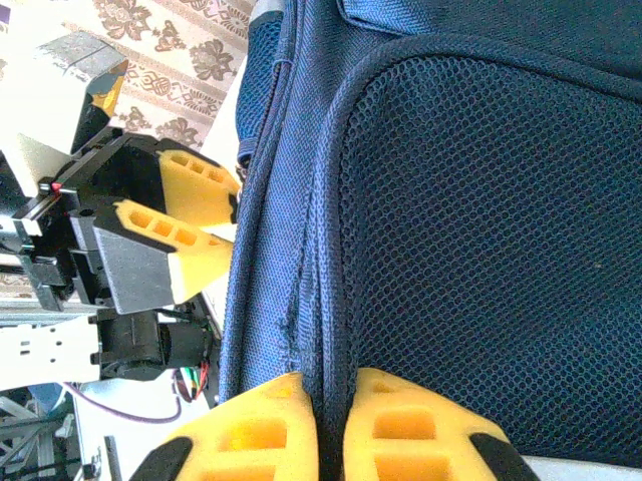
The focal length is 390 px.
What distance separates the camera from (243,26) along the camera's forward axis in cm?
62.6

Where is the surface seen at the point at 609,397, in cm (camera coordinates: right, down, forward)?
(8.3, 4.6, 11.3)

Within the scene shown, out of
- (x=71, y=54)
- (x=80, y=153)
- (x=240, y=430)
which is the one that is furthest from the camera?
(x=80, y=153)

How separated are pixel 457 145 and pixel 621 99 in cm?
5.5

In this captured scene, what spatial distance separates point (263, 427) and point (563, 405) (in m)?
0.092

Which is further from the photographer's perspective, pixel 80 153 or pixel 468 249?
pixel 80 153

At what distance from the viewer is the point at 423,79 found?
0.101 metres

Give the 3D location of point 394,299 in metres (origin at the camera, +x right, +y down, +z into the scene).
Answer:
(0.019, 0.016, 0.103)

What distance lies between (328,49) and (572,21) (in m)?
0.087

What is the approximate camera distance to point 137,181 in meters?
0.240

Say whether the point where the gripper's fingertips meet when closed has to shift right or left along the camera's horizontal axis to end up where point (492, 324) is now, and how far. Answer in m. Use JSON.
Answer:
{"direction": "right", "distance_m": 0.047}

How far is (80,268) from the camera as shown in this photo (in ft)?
0.653

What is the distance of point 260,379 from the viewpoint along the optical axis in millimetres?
101

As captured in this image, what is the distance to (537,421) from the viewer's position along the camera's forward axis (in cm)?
10.9

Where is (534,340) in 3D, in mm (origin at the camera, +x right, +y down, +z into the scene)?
(61, 29, 113)

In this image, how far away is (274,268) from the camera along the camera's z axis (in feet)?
0.341

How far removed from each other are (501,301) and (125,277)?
6.73 inches

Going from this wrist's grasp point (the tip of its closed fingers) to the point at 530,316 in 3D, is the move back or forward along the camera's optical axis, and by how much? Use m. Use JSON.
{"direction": "forward", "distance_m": 0.020}

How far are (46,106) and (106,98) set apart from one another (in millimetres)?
29

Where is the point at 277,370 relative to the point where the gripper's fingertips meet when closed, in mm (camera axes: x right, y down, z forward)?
(-13, -3, 4)

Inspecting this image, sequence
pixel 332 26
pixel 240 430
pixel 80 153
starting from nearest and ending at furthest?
1. pixel 240 430
2. pixel 332 26
3. pixel 80 153

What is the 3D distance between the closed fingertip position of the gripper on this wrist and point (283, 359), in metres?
0.013

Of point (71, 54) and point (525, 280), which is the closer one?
point (525, 280)

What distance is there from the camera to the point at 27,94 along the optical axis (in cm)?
16.4

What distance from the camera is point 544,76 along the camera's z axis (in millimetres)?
110

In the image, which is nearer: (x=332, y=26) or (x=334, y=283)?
(x=334, y=283)
